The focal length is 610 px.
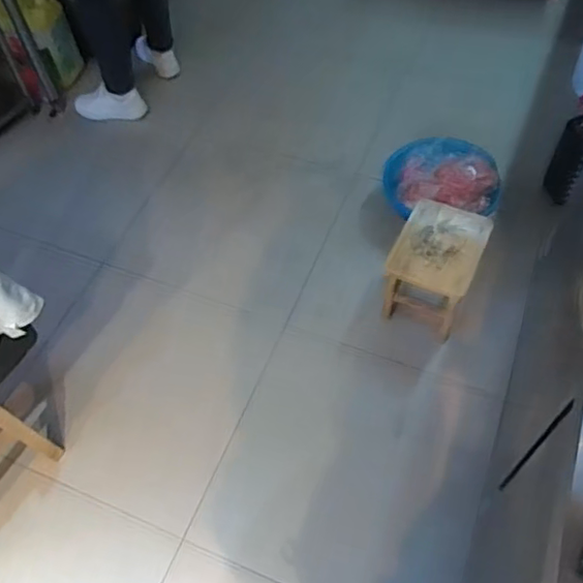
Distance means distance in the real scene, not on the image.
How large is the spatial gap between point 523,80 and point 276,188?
98.4cm

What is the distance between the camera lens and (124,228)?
189.9cm

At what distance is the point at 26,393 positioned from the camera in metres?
1.628

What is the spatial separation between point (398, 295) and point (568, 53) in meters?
1.175

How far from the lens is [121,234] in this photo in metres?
1.879

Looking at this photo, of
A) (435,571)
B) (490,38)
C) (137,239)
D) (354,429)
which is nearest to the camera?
(435,571)

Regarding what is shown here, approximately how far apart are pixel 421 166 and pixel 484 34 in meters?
0.889

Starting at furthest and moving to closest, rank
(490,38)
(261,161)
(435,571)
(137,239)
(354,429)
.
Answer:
(490,38), (261,161), (137,239), (354,429), (435,571)

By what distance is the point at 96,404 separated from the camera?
5.137ft

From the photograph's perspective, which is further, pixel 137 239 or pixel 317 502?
pixel 137 239

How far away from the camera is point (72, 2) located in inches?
77.82

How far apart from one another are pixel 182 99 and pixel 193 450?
4.359 ft

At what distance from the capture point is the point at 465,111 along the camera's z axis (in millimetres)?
2197

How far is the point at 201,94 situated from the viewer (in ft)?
7.423

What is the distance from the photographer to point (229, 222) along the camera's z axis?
6.344 ft

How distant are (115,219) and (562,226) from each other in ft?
4.246

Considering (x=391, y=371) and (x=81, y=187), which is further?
(x=81, y=187)

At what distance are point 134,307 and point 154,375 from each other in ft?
0.770

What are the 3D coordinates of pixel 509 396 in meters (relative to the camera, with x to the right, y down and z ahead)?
(0.504, 0.243, 1.409)

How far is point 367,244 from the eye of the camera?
1846 millimetres

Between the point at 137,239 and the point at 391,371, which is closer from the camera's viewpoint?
the point at 391,371

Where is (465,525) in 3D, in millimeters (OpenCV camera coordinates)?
(377, 506, 1316)

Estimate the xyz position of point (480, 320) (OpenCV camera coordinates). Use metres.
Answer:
(0.521, 0.081, 1.680)
